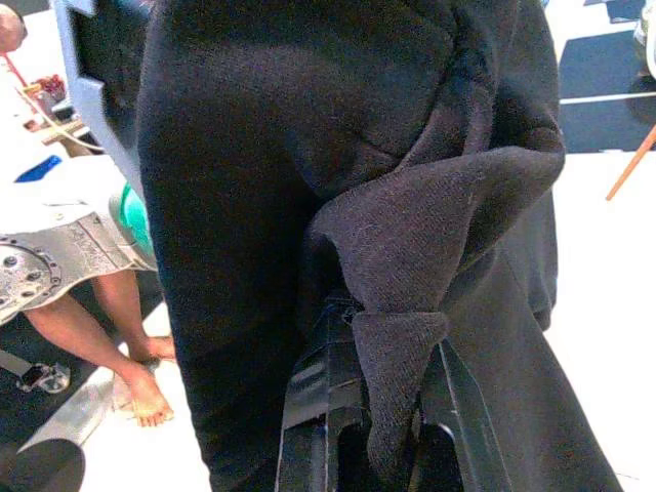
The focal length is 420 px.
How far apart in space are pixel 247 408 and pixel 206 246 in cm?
4.8

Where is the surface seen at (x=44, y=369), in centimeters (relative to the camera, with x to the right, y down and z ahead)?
(-77.5, 35.2, 113.3)

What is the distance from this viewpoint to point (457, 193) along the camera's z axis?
0.228 feet

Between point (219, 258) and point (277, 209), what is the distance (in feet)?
0.05

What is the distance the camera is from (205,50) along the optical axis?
0.07 m

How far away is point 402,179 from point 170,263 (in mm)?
52

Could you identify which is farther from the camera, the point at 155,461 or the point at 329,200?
the point at 155,461

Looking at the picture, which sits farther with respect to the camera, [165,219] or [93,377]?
[93,377]

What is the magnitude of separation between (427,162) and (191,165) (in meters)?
0.04

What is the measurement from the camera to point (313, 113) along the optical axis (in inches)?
3.03

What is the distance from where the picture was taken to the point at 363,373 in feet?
0.22

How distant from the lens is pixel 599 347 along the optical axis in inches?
35.27

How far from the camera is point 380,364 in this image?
66mm

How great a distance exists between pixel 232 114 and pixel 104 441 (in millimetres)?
1199

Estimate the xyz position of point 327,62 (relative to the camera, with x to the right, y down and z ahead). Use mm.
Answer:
(0, -32, 74)

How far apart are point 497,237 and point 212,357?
70mm

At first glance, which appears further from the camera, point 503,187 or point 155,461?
point 155,461

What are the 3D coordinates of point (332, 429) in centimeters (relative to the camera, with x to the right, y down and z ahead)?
(0.1, 2.8, 6.1)

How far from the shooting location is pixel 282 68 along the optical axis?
72mm

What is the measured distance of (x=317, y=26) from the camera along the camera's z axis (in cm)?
7.2

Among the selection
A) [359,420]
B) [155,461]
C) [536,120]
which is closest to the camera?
[359,420]

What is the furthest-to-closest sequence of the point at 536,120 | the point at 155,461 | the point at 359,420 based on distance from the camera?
the point at 155,461 → the point at 536,120 → the point at 359,420

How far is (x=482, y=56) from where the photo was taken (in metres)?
0.08
